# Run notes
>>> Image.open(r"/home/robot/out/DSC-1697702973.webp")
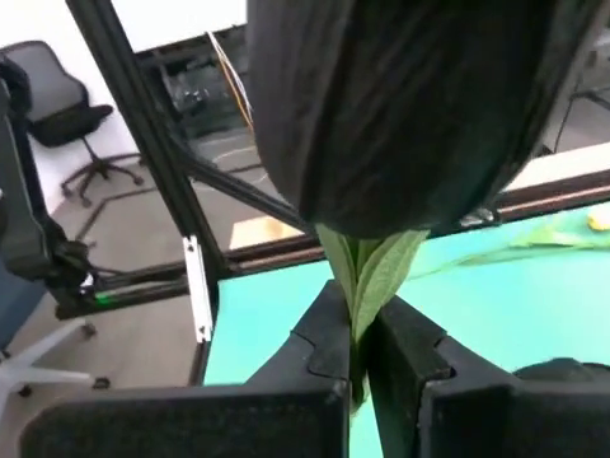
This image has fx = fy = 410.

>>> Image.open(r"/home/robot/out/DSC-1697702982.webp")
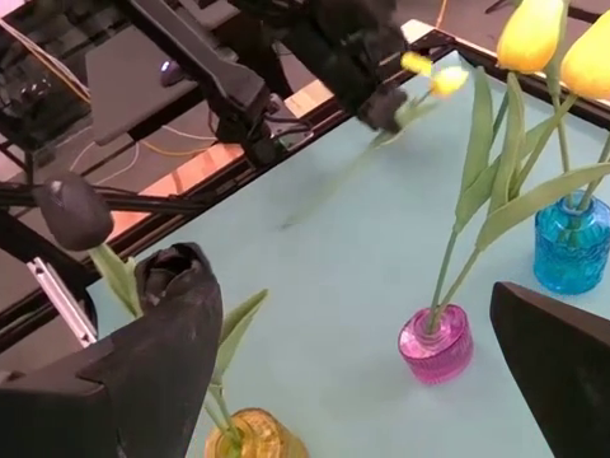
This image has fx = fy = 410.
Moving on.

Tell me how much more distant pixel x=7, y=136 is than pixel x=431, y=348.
about 268.7 centimeters
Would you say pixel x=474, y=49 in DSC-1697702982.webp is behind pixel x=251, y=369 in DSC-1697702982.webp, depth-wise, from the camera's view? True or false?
true
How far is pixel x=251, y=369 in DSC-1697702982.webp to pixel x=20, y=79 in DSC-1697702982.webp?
about 338.4 centimeters
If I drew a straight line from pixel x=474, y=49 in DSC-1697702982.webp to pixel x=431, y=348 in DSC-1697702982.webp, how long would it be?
about 53.2 centimeters
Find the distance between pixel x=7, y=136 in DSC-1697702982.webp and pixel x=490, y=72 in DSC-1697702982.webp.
about 343.5 centimeters
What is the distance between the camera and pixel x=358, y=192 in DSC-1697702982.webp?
about 58.4 centimeters
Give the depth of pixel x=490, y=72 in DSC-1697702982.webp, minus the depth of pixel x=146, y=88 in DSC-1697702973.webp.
11.6 centimeters
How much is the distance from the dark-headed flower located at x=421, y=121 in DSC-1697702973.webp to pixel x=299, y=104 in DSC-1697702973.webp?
about 1.9 centimeters
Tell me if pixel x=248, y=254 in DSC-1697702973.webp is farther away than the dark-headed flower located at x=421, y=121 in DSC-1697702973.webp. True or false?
true
